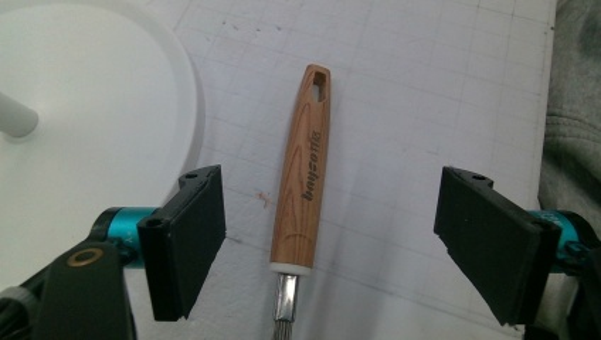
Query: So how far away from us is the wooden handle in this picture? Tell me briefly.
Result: About 157 millimeters from the camera.
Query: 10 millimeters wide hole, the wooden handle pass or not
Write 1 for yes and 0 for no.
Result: 0
